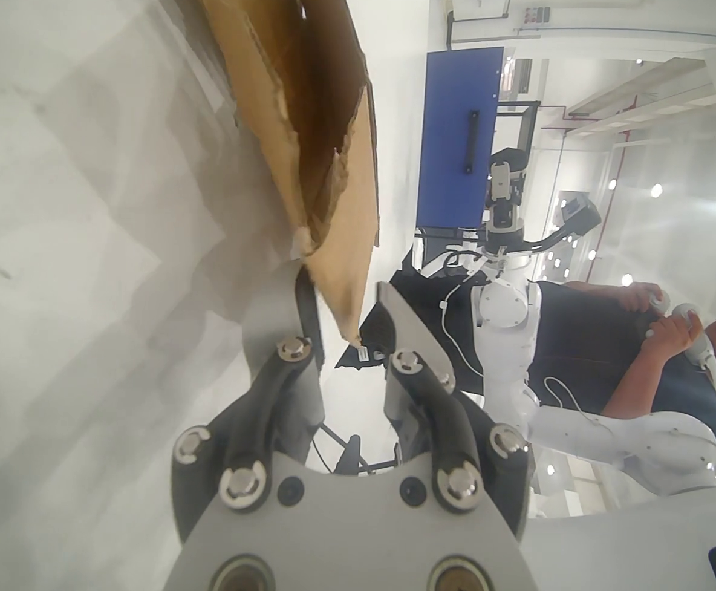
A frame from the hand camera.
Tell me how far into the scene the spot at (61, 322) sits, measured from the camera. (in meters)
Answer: That's 0.073 meters.
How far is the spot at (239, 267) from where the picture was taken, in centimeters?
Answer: I'd say 13.7 centimeters.
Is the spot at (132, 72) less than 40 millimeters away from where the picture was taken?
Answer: No.
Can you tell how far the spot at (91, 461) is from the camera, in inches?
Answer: That's 3.3 inches.
